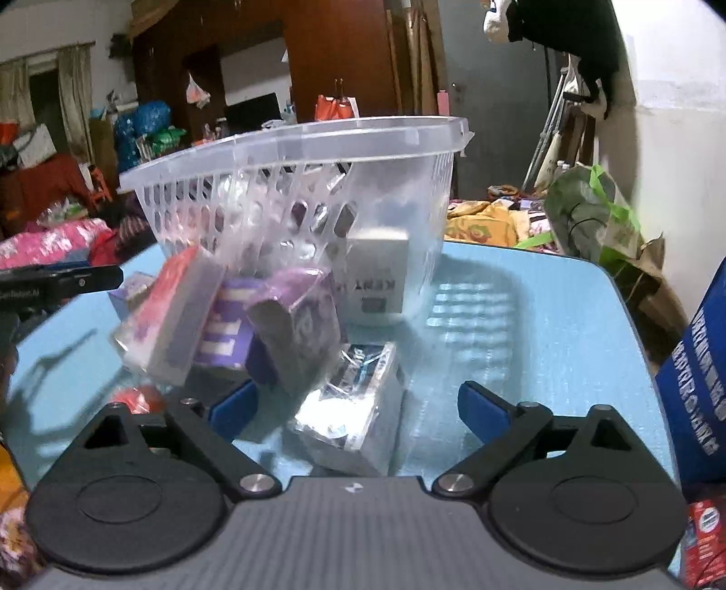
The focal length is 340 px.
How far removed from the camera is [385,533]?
0.046 metres

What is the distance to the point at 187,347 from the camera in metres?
0.157

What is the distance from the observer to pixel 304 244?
0.208 meters

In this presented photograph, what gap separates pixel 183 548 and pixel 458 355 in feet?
0.610

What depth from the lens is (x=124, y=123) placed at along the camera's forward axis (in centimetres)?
234.4

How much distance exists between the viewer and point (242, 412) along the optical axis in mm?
108

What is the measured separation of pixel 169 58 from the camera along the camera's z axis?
2.226 meters

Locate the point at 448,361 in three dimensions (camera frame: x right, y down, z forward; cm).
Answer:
(5.3, 3.4, 19.7)

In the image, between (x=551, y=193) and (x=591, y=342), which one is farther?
(x=551, y=193)

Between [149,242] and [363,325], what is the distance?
3.134ft

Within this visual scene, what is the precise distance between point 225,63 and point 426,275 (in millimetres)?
3618

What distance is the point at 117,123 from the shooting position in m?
2.354

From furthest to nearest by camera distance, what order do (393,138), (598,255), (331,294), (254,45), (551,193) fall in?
(254,45) > (551,193) > (598,255) > (331,294) > (393,138)

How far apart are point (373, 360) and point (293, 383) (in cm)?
4.9

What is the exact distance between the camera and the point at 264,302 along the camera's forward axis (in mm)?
148

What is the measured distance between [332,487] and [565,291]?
263mm

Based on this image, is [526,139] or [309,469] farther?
[526,139]

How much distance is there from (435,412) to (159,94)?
3.771 meters

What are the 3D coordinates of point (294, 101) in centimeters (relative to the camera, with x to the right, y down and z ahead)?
(-48.6, -152.6, 219.7)

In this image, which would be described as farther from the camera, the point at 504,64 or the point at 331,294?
the point at 504,64

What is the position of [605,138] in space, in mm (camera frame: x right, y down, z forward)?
(947, -638, 930)

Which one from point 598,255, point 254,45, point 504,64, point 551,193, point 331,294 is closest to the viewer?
point 331,294

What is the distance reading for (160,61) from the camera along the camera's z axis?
7.417ft
